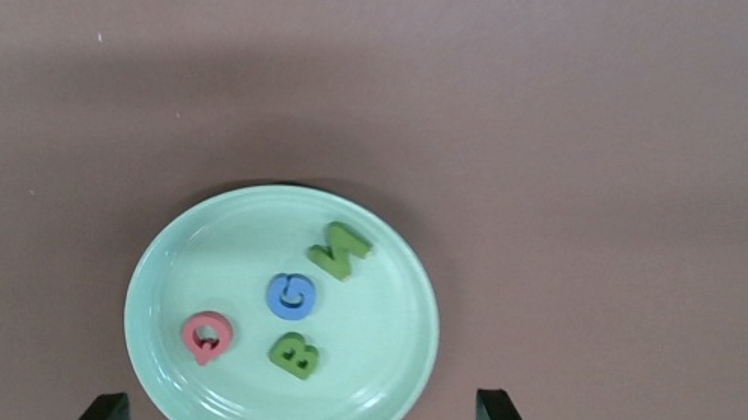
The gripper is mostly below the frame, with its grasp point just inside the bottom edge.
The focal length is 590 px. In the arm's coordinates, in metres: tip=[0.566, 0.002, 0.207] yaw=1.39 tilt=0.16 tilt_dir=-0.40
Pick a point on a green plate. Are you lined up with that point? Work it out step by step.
Green plate: pixel (212, 262)
Spot straight below the gripper: (331, 201)
Error right in the image ≈ -0.078 m
Error up in the image ≈ -0.046 m
Image right, in the arm's axes = (cos(yaw), sin(yaw)) = (cos(1.39), sin(1.39)) = (0.180, 0.984)
Image up, in the arm's axes = (-sin(yaw), cos(yaw)) = (-0.984, 0.180)
Move = error right · image right + error up · image up = -0.078 · (0.180, 0.984) + (-0.046) · (-0.984, 0.180) = (0.031, -0.085) m
Goal = tip + move = (0.566, 0.002) + (0.031, -0.085) = (0.597, -0.083) m
Length of the move = √(0.031² + (-0.085)²) = 0.090 m
Lined up (within 0.02 m)? 0.090 ≥ 0.02, so no
